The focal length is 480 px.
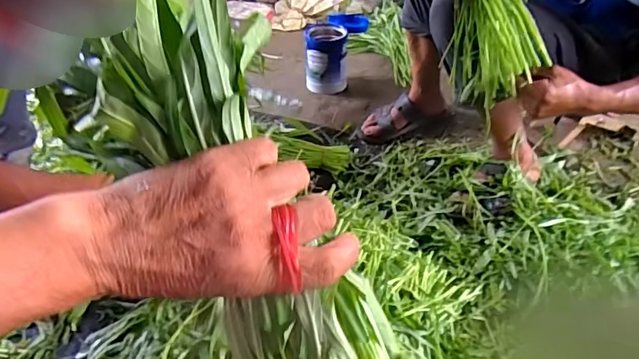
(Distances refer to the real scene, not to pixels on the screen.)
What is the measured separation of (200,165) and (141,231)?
0.04 meters

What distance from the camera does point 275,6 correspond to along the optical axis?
213.7 centimetres

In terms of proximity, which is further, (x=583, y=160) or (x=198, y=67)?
(x=583, y=160)

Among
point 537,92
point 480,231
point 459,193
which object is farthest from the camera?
point 459,193

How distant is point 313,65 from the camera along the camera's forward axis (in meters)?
1.50

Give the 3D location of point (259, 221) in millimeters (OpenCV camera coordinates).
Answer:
(-30, 21, 243)

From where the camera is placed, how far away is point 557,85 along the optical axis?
2.728ft

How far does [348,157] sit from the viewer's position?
4.306 ft

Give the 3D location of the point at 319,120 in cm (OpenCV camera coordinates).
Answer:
(-0.1, -17.5, 143.1)

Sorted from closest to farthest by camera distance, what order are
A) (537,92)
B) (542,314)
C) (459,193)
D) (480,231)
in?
(537,92), (542,314), (480,231), (459,193)

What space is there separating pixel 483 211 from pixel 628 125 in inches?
21.90

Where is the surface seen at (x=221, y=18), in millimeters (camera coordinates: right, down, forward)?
(-57, -93, 277)

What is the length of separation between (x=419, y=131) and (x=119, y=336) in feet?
3.13

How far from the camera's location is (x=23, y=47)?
91.3cm

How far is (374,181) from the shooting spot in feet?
4.13

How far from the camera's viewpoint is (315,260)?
246mm

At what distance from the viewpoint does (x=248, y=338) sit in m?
0.25

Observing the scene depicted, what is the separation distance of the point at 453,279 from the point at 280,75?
996mm

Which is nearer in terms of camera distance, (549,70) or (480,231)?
(549,70)

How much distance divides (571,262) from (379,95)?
79.5cm

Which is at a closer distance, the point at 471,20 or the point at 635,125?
the point at 471,20

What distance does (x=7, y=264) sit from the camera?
0.20 m

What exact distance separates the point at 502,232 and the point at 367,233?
304 millimetres
